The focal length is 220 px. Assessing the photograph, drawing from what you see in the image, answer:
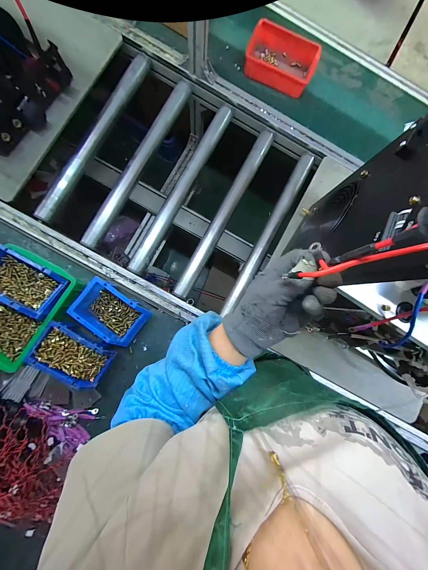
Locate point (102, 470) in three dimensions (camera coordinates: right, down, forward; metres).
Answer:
(-0.114, 0.191, 0.228)

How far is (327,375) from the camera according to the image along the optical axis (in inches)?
25.47

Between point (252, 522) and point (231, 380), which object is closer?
point (252, 522)

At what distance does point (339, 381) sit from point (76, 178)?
99.9 centimetres

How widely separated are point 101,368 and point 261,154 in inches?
29.55

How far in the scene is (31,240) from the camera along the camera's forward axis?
1.996 ft

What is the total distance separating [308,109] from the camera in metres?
0.697

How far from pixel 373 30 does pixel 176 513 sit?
125.2 cm

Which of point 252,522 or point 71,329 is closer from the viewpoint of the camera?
point 252,522

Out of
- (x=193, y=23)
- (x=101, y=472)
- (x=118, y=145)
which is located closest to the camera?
(x=101, y=472)

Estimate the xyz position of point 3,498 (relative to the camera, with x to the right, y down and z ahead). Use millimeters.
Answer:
(-427, 434, 452)

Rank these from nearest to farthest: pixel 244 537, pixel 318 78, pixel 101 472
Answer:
pixel 244 537, pixel 101 472, pixel 318 78

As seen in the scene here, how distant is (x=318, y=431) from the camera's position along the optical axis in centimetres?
20.6

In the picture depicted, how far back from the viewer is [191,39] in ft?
1.926

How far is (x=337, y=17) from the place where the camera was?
0.719 metres

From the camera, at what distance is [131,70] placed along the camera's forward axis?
68.8 cm

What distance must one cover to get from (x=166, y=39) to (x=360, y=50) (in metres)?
0.614

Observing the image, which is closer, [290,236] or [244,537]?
[244,537]

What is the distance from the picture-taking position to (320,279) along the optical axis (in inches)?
8.68

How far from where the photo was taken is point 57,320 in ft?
1.655

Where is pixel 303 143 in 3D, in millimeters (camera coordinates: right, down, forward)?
(282, -443, 697)

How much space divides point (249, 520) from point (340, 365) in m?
0.626

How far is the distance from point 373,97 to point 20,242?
114.9 cm
